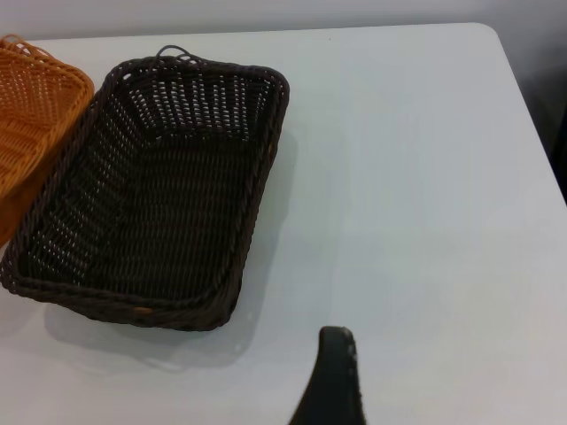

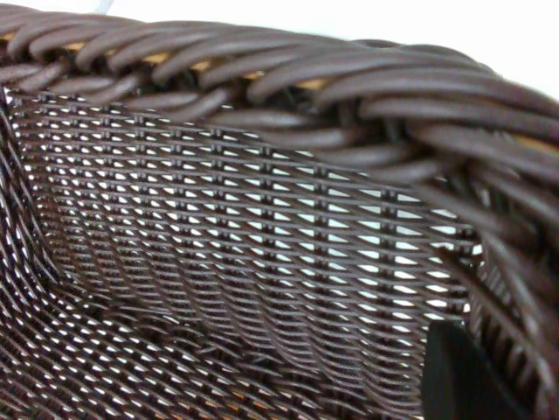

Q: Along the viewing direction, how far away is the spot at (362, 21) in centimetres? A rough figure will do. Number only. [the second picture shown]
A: 33
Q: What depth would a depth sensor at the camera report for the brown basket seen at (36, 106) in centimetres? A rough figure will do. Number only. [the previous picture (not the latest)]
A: 69
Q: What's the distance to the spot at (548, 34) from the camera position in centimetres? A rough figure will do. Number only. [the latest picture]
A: 26
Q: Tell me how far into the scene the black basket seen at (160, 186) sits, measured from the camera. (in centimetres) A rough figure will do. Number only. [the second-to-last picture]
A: 60
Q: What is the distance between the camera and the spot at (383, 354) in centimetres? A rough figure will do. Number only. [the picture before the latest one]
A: 48
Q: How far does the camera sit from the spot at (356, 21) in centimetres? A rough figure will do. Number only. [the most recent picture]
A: 33
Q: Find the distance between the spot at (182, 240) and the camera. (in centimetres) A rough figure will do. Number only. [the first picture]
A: 56
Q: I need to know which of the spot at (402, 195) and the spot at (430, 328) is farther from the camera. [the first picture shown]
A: spot at (402, 195)
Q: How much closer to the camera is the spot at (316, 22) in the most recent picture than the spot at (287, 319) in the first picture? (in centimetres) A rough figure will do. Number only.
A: 15
